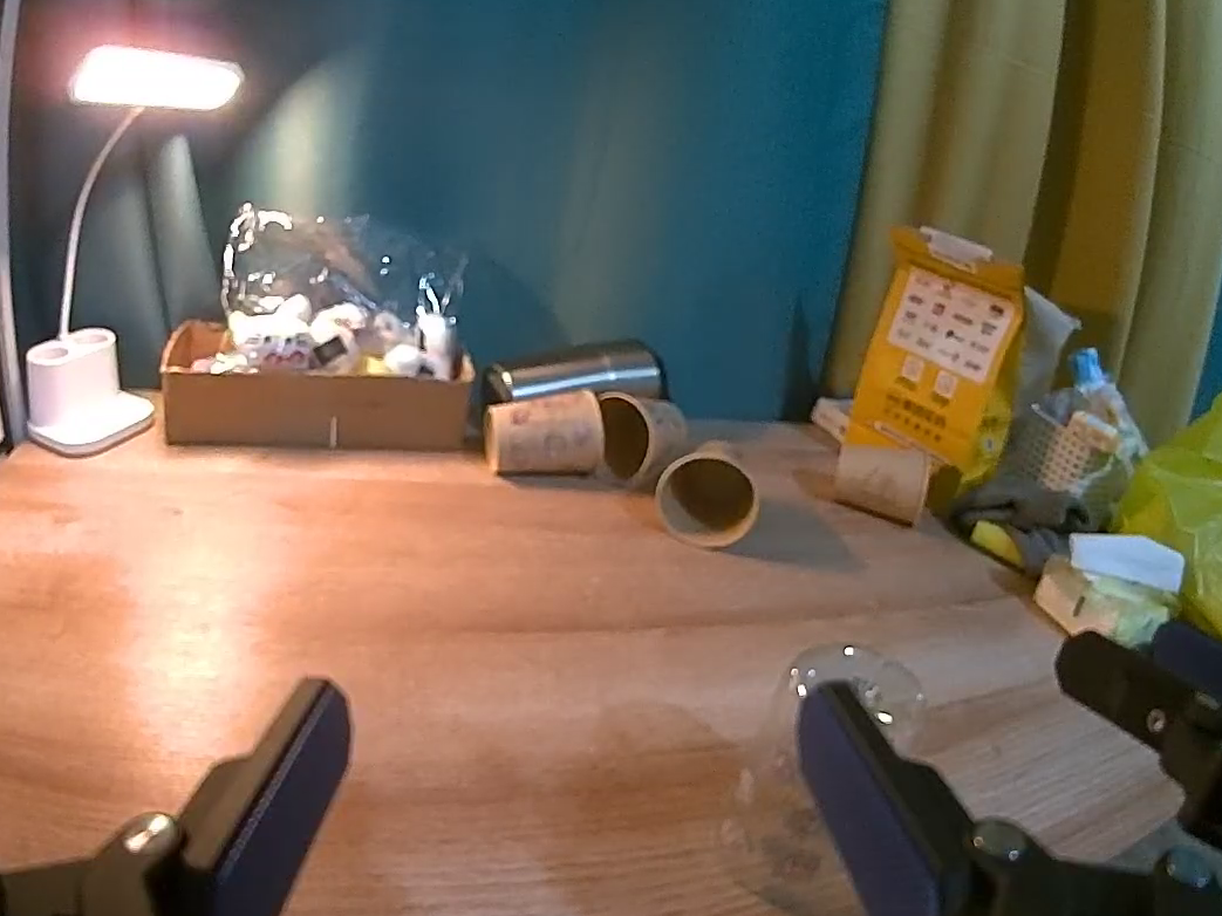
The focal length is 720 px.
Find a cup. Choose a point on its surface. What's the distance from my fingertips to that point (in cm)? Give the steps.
Where the fingertips would meet: pixel (570, 698), depth ~ 13.1 cm
Cup: pixel (704, 493), depth ~ 55.6 cm
Ahead = object depth - fingertip depth = 55.6 - 13.1 = 42.5 cm
Right of the fingertips ~ 10.5 cm
Down from the fingertips ~ -4.9 cm
Distance = sqrt(ahead**2 + right**2 + down**2) = sqrt(42.5**2 + 10.5**2 + (-4.9)**2) = 44.1 cm
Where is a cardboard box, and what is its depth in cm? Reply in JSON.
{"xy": [204, 408], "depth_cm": 52.4}
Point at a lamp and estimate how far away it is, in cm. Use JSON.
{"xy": [80, 408], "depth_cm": 50.7}
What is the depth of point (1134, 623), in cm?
45.0
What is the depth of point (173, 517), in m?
0.448
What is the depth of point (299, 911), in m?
0.234
